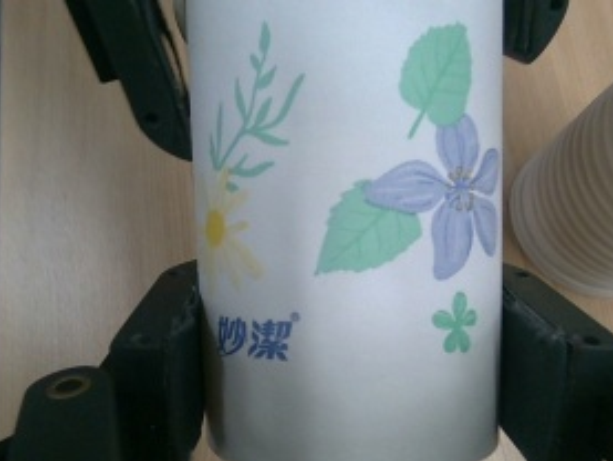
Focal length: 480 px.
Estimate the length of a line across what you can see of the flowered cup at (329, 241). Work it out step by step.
Real span ≈ 4.9 cm
Opposite edges: (198, 241), (499, 241)
Span in pixels = 499 − 198 = 301 px
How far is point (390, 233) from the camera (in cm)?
6.8
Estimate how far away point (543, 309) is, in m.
0.08
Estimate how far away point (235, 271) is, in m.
0.07
